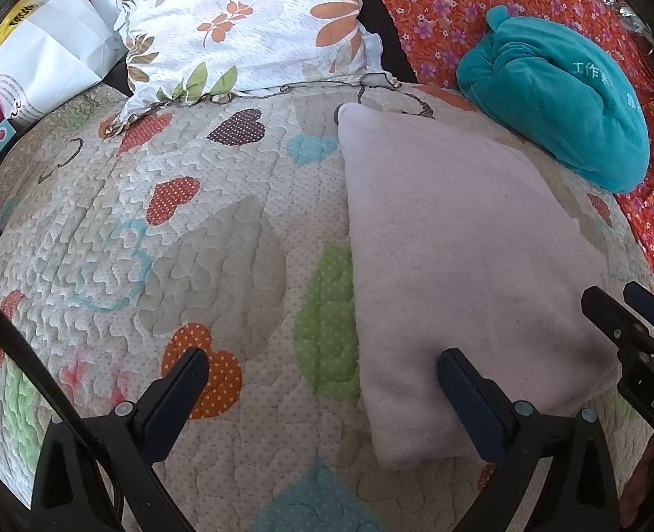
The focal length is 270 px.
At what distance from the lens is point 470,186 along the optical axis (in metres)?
0.145

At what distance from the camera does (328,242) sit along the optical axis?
7.18 inches

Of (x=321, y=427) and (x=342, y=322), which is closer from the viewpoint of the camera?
(x=321, y=427)

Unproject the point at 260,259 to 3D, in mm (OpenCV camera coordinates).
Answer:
(-45, -5, 177)

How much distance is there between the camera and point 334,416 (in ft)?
0.403

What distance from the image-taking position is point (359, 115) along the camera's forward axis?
0.225 m

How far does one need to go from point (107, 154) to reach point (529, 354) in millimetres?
478

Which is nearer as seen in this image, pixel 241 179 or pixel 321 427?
pixel 321 427

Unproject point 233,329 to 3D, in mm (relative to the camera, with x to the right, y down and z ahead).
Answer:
(-55, 37, 150)

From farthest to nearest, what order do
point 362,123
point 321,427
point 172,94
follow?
1. point 172,94
2. point 362,123
3. point 321,427

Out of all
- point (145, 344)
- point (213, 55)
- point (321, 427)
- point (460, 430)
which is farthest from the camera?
point (213, 55)

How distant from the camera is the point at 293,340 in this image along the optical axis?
0.146m

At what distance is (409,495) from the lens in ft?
0.313

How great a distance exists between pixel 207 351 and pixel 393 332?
10.5 cm

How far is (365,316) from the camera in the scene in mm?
117

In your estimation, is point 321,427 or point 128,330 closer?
point 321,427

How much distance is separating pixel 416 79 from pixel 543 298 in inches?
17.93

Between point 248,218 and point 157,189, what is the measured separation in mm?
120

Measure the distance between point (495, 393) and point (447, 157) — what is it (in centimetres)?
16.4

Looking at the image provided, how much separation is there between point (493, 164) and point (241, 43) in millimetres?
334

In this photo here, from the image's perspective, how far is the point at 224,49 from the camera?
258mm

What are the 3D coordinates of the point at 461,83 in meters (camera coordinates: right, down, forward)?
(0.217, -0.295, 0.325)

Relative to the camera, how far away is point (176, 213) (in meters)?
0.206
